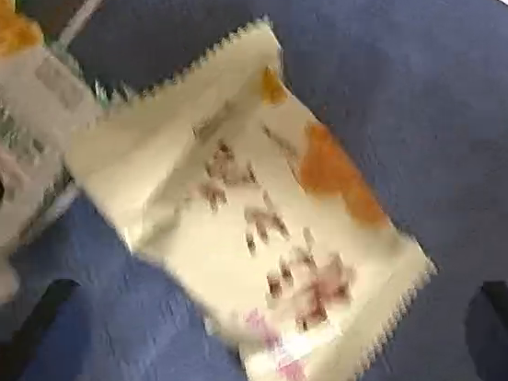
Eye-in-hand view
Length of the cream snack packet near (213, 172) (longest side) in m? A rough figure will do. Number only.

0.09

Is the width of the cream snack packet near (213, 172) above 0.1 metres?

no

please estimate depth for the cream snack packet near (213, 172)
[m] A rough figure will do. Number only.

0.13

